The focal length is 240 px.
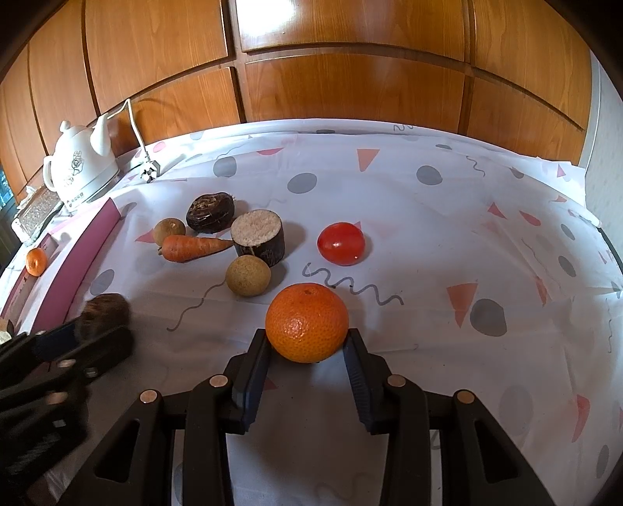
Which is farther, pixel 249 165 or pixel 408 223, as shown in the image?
pixel 249 165

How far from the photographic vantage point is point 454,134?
0.296 meters

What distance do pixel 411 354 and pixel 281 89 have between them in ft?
1.313

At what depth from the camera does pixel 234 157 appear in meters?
0.249

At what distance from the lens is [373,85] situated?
0.279 m

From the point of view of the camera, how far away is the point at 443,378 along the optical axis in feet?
0.328

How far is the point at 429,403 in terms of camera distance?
67 millimetres

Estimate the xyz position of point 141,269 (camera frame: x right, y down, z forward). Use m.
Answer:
(-0.135, -0.002, 0.163)

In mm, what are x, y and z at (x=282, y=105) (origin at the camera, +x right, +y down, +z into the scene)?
(-39, -273, 326)

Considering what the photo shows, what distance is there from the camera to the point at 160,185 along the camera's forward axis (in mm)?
240

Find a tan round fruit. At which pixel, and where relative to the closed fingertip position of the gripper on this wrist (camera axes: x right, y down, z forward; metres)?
[248,275], offset (-0.034, -0.034, 0.006)

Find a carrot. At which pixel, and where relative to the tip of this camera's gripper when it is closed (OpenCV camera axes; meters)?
(193, 247), offset (-0.085, -0.054, 0.034)

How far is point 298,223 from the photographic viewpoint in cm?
19.1

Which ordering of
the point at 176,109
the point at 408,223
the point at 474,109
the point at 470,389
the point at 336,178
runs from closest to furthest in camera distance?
the point at 470,389 < the point at 408,223 < the point at 336,178 < the point at 474,109 < the point at 176,109

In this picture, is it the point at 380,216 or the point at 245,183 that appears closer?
the point at 380,216

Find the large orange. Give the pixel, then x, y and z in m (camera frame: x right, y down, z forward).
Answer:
(307, 323), at (0.000, 0.022, 0.098)

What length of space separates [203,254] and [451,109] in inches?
16.60

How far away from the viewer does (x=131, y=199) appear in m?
0.238

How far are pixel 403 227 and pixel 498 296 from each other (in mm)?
92
